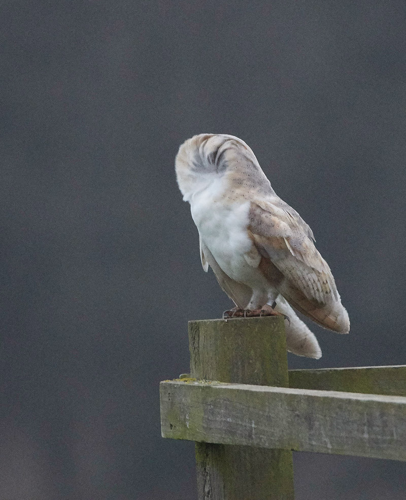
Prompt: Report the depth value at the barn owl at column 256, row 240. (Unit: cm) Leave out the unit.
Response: 129.0

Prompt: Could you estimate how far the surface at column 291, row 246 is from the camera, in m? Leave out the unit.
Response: 1.288

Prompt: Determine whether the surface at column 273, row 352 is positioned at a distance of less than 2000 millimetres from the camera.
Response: Yes

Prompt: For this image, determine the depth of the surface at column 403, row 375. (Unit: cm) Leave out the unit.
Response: 124.3

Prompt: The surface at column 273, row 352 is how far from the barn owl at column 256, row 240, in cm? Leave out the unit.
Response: 18.7

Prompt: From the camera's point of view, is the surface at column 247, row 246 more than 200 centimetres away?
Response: No

